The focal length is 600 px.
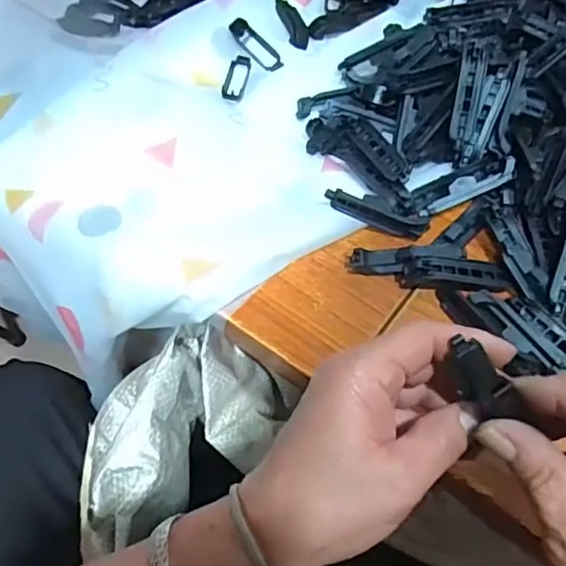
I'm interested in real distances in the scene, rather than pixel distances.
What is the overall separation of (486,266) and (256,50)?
0.275 m

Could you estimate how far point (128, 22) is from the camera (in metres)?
0.565

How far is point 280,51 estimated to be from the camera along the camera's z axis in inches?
20.24

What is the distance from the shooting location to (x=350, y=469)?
0.796 feet

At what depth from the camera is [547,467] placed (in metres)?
0.244

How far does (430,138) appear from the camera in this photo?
44.4 cm

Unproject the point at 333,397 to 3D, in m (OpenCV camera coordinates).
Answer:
(0.022, 0.049, 0.254)

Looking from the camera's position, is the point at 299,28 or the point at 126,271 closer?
the point at 126,271

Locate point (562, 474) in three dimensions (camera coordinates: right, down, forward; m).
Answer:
(0.114, 0.078, 0.243)

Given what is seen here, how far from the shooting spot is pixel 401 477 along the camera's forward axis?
0.804 ft

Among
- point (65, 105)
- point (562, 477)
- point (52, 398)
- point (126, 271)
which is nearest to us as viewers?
point (562, 477)

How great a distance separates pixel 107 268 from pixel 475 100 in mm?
290

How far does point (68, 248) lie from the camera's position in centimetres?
43.5

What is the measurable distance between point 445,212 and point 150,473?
280 mm

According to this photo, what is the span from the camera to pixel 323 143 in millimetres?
454

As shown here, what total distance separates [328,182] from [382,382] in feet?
0.756

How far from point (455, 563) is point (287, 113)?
35.4 centimetres

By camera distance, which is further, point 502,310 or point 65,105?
point 65,105

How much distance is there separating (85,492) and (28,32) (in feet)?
1.256

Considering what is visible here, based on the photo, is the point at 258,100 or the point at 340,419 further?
the point at 258,100

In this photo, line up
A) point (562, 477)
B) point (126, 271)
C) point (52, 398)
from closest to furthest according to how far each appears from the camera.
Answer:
point (562, 477) → point (126, 271) → point (52, 398)

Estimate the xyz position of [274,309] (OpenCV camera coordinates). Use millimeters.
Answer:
(-6, 18, 409)

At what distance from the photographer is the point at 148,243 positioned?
43.4 cm
